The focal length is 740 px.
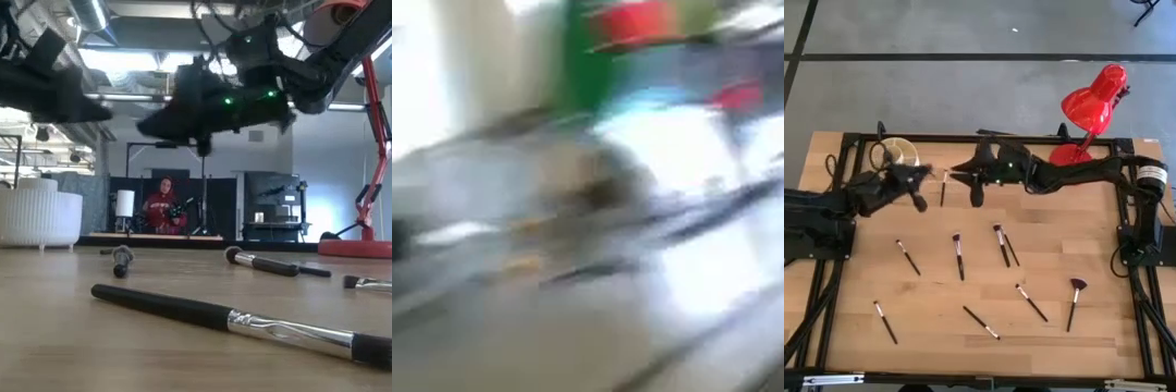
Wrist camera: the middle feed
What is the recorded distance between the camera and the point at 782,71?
3.249 metres

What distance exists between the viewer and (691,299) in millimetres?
2475

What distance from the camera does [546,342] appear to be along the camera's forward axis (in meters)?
2.477

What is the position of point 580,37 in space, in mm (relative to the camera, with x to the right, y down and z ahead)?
(-9, -708, 3544)

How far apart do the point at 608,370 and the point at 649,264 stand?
2.054 ft

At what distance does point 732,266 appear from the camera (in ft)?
8.598

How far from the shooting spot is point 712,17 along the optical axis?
2471mm

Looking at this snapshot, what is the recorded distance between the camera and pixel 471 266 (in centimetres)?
327.4

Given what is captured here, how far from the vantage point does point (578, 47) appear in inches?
139.98

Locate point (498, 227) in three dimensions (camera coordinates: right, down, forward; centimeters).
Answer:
(-38.2, 15.3, 355.7)

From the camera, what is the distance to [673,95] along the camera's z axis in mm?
3434

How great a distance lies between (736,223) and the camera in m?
2.987

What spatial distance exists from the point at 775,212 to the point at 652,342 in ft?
3.314

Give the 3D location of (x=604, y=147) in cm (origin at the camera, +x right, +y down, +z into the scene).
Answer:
(6.8, -16.4, 267.1)
